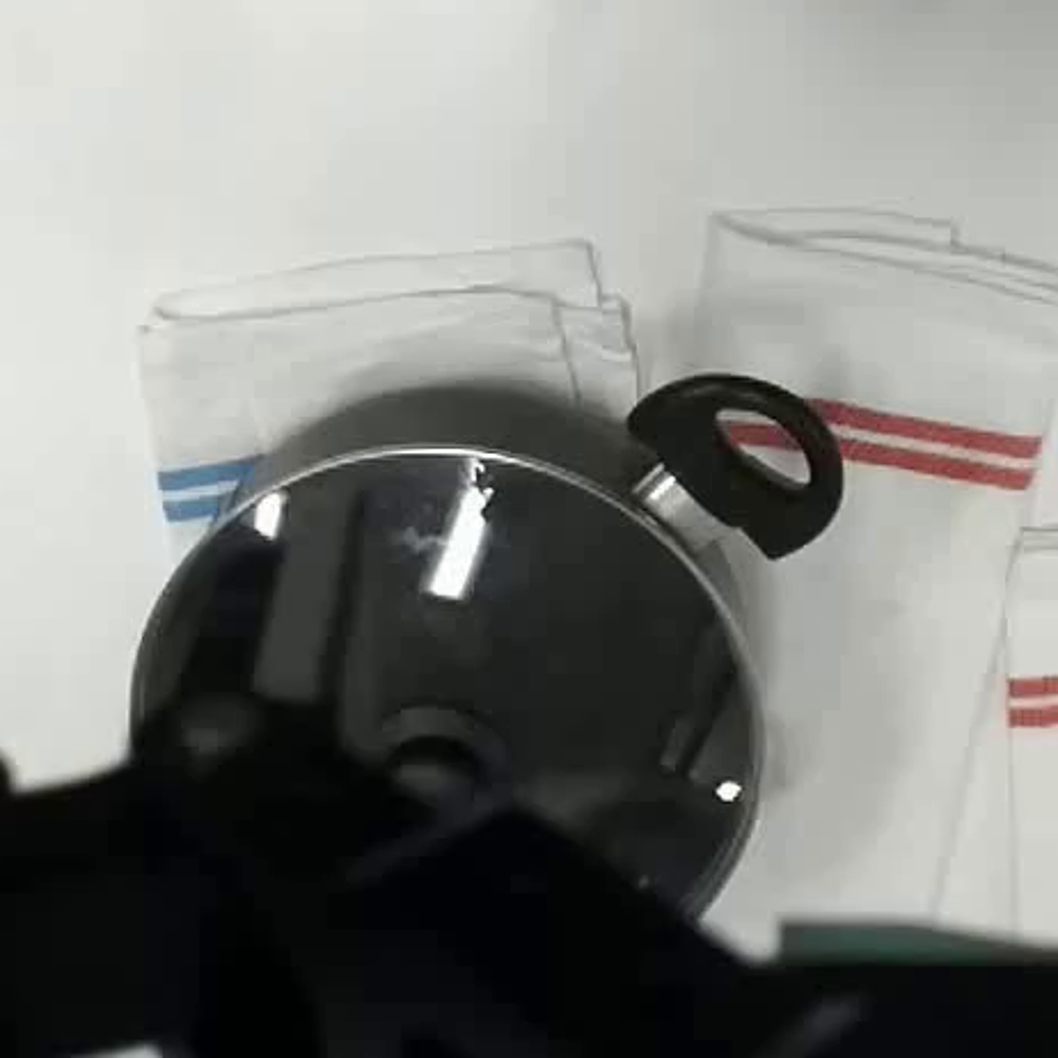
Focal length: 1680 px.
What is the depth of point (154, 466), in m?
0.761
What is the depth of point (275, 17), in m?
0.692
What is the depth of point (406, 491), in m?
0.673
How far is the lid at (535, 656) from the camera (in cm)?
68.5
